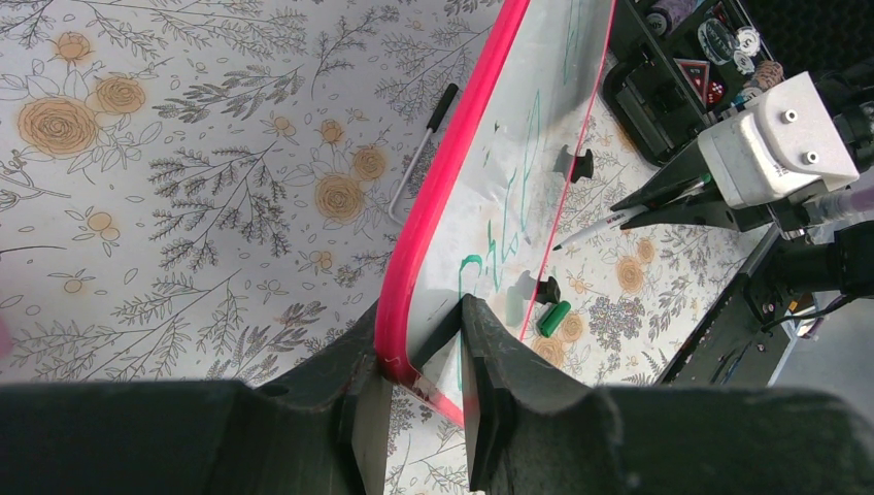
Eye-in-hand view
Which way is the whiteboard at (474,241) from the gripper, left or right? Tell me briefly.
Right, as far as I can tell.
How far ahead of the fingertips, in the direction they point, is the whiteboard at (474,241)? [centimetres] Tell me briefly.
Something like 1.0 centimetres.
